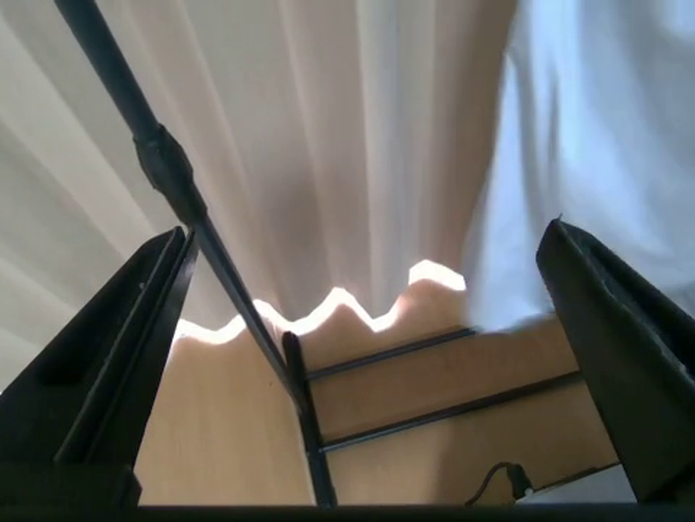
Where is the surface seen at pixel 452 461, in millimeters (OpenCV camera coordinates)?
(218, 417, 983)

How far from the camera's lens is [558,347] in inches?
42.50

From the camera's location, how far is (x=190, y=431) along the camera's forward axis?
3.430 ft

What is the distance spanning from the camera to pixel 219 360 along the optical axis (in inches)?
44.26

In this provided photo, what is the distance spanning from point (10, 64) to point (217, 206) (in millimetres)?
294

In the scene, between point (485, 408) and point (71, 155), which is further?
point (485, 408)

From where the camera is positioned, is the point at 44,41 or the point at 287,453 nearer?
the point at 44,41

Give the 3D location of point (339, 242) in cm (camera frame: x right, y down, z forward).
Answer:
(-1.4, -3.1, 80.4)

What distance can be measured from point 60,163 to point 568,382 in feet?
3.399

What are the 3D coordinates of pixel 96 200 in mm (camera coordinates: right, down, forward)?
(-337, -81, 618)

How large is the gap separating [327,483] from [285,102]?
0.764 m

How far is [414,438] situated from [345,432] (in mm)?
150

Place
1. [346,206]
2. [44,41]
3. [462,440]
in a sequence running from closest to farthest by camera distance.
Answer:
[44,41] < [346,206] < [462,440]

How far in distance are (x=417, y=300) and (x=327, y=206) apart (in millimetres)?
520

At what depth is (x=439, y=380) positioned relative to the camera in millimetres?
1067

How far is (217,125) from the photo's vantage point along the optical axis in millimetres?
556

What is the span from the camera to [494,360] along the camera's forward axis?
1079 millimetres

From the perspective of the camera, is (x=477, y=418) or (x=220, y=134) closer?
(x=220, y=134)

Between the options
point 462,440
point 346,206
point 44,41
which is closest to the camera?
point 44,41

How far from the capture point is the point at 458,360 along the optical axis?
108.6 cm

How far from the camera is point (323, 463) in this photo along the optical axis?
38.64 inches

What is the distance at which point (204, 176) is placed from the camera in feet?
2.030

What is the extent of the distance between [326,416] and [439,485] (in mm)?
272
